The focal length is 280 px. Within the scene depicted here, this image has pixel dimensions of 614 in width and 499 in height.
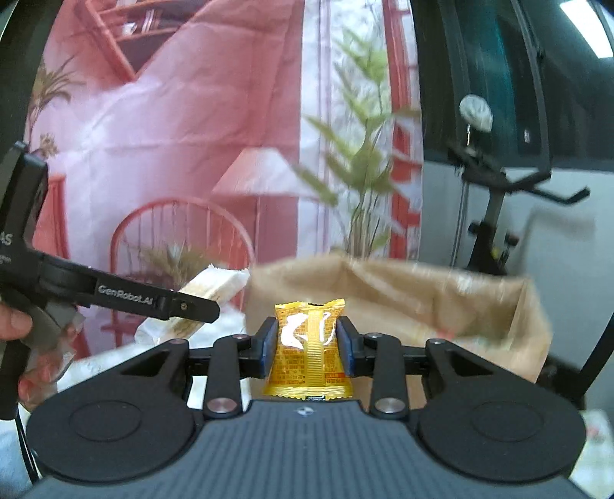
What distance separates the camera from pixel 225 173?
70.1 cm

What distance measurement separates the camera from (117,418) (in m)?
0.043

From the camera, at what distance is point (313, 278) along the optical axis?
1.308ft

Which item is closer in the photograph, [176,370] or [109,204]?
[176,370]

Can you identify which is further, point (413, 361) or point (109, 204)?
point (109, 204)

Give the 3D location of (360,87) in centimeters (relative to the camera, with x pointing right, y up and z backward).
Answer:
(16.8, 49.4, -75.3)

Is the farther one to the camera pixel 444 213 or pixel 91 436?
pixel 444 213

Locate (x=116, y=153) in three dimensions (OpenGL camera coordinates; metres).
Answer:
(-0.500, 0.261, -0.609)

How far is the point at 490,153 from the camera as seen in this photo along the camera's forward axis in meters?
1.369

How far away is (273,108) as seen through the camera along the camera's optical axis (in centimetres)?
70.1

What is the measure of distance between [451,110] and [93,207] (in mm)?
1908

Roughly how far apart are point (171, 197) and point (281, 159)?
308mm

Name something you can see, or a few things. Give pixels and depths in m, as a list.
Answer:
- small yellow snack packet (309, 346): 0.127 m
- paper bag (403, 296): 0.392 m

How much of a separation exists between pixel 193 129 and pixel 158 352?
0.716m

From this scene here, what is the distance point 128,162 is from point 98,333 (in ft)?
1.656

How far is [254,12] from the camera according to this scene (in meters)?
0.624

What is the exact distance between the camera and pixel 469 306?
0.325 m

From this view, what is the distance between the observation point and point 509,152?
1.238 meters
